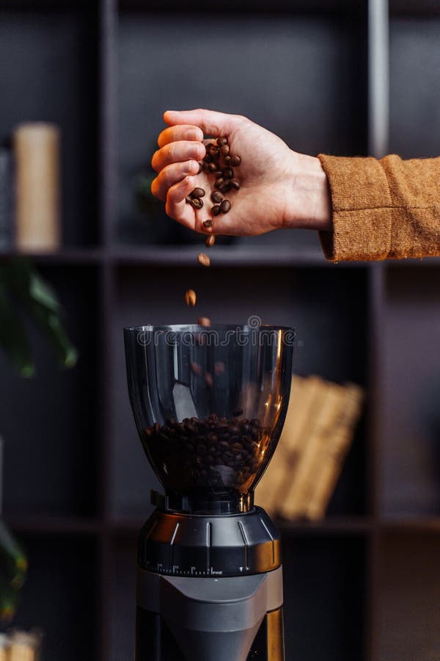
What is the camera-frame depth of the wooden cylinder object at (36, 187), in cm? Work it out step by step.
Opposite edges: (36, 122), (37, 253)
True size across the line of sight ≈ 32.0 cm
Size in the image = √((37 − 36)² + (253 − 122)²) = 131 px
Focal length ≈ 800 px
Distance from the camera = focal length × true size / size in the image = 800 × 32.0 / 131 = 195.4 cm
